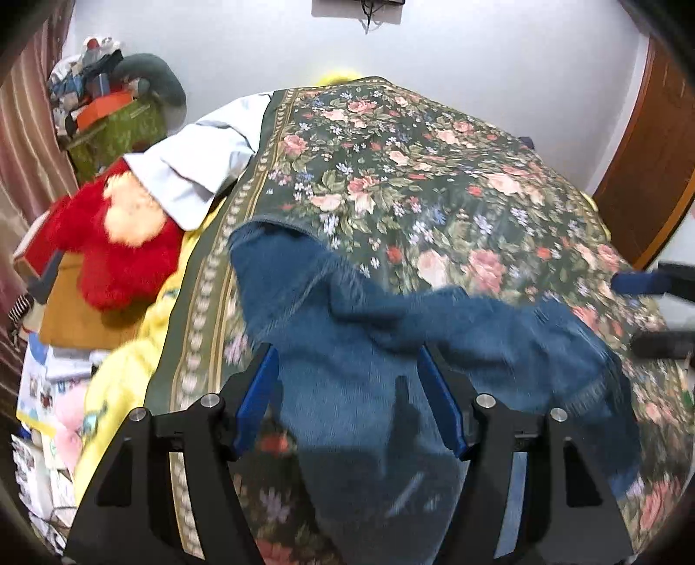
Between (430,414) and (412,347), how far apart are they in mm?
46

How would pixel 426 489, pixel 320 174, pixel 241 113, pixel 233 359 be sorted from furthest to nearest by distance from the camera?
1. pixel 241 113
2. pixel 320 174
3. pixel 233 359
4. pixel 426 489

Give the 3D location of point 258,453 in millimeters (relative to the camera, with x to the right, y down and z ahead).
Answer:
(-65, 124, 153)

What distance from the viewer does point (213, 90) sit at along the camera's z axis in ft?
3.290

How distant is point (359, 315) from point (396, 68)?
1.405m

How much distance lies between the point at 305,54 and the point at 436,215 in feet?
4.054

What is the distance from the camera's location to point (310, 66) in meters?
0.998

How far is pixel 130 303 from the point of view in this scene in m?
0.267

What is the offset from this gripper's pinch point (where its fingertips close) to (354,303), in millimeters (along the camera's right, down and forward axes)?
(3, -20, 43)

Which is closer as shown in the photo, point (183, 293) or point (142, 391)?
point (142, 391)

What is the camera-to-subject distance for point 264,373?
95mm

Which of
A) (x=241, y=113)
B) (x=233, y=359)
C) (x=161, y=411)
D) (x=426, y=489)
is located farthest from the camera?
(x=241, y=113)

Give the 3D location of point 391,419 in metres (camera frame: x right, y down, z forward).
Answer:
(0.024, 0.081, 0.140)

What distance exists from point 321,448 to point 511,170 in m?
0.460

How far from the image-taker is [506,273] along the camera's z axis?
0.286 m

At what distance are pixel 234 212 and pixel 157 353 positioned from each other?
0.194 metres

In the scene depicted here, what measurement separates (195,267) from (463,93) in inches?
61.00

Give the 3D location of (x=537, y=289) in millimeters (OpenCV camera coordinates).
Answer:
(238, 11, 277)

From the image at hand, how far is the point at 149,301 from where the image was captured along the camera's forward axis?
29.3 cm

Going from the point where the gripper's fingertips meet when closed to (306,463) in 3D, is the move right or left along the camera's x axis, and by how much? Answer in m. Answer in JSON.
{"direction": "left", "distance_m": 0.025}

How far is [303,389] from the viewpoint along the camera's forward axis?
0.492 ft

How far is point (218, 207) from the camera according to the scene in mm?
366

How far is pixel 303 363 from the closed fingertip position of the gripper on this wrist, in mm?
42

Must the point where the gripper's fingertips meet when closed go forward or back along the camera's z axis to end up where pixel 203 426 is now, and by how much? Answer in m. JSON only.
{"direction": "back", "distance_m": 0.072}

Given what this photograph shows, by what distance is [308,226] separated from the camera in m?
0.299

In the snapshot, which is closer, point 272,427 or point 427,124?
point 272,427
